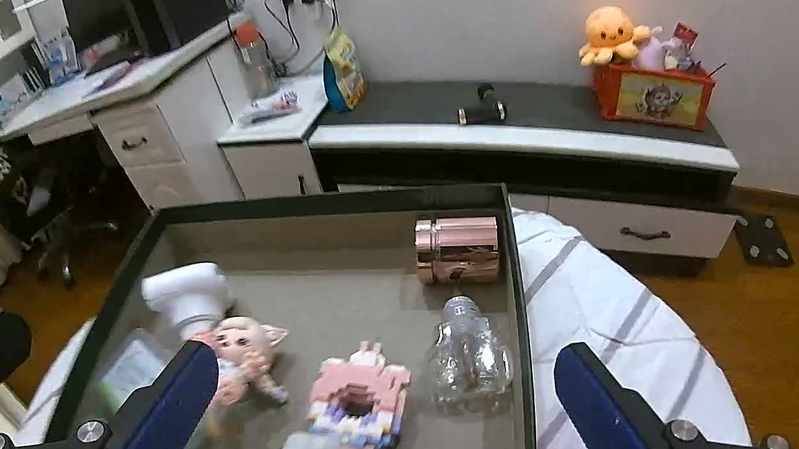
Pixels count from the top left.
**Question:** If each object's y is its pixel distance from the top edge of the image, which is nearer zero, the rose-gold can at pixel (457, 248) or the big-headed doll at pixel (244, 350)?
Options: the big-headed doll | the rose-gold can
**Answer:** the rose-gold can

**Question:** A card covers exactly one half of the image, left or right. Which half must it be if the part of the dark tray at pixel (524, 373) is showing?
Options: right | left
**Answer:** left

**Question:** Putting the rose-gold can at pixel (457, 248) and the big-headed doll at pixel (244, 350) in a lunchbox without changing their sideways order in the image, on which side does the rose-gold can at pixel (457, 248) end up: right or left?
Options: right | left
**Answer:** right

